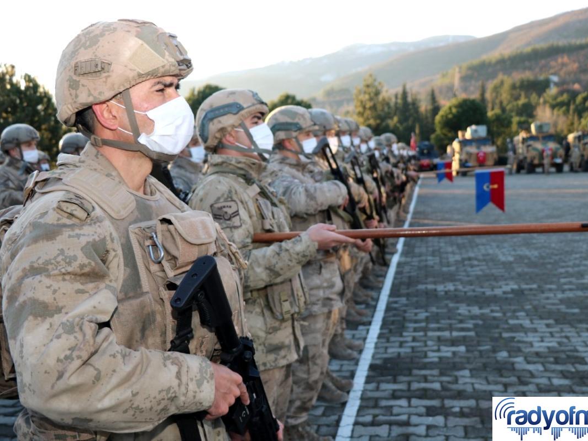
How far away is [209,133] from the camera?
3.89m

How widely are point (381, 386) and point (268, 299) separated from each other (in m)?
2.19

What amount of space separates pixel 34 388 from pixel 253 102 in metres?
2.70

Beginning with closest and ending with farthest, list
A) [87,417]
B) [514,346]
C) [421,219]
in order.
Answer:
[87,417]
[514,346]
[421,219]

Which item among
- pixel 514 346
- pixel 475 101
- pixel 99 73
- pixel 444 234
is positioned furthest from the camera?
pixel 475 101

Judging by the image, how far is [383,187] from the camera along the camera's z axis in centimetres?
1184

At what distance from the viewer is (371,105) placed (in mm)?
72557

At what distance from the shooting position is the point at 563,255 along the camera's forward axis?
11.0 metres

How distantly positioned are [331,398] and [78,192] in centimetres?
373

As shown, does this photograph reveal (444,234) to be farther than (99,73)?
Yes

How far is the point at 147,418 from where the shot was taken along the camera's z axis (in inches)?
67.6

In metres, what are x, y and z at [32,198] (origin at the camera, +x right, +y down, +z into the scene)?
(-0.78, -0.07, 1.95)

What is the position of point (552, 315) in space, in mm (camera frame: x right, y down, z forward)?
(2942, 1077, 7332)

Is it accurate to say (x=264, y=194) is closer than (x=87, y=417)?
No

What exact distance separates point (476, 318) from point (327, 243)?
14.6ft

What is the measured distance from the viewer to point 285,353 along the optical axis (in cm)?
364

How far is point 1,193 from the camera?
7.87 m

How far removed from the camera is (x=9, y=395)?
2.11m

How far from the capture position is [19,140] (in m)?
8.43

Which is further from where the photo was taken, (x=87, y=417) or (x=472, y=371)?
(x=472, y=371)

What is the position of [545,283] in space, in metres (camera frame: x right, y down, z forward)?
(3.49, 0.87, 8.95)

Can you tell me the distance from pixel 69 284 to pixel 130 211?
14.7 inches

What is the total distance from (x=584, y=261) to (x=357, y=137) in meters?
4.88
